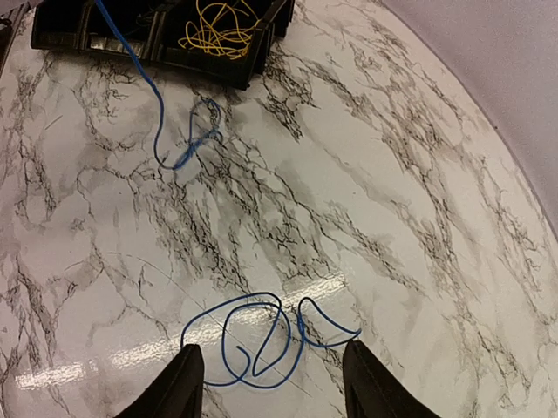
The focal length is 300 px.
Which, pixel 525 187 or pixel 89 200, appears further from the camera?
pixel 525 187

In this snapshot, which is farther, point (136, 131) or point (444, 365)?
point (136, 131)

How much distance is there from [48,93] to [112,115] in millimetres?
127

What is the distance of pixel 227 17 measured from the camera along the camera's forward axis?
36.3cm

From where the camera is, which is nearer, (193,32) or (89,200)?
(89,200)

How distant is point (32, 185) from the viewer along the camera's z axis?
253 millimetres

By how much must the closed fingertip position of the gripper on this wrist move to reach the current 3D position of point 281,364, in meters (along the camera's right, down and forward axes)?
(0.006, 0.074, 0.125)

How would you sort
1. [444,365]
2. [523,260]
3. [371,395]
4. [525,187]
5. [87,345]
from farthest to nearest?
[525,187], [523,260], [444,365], [87,345], [371,395]

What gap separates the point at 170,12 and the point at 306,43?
194 millimetres

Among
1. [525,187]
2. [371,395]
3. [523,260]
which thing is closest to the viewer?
[371,395]

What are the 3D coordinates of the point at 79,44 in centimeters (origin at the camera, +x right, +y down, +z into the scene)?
(-24.9, -21.0, 29.6)

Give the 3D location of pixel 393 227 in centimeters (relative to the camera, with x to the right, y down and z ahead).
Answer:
(11.9, 2.1, 27.7)

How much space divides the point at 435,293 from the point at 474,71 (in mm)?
376

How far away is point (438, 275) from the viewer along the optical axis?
26.2cm

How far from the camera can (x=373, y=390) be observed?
66mm

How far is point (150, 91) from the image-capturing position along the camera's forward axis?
12.44 inches

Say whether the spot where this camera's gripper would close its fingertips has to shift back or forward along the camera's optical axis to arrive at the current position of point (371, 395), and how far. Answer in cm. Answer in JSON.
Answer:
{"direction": "back", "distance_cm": 2.6}

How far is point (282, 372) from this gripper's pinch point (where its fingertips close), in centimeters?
14.6

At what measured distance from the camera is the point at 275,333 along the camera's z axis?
0.750ft

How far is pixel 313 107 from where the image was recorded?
1.075 feet

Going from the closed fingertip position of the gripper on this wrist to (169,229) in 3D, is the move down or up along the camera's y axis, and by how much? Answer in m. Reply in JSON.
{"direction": "up", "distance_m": 0.032}

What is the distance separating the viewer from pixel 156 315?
0.223m

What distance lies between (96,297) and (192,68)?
9.68 inches

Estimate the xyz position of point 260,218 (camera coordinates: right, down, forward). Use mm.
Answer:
(-10, 10, 267)

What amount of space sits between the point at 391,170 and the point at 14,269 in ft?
1.332

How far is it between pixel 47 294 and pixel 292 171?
10.37 inches

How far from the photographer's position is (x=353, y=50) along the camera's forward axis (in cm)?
38.6
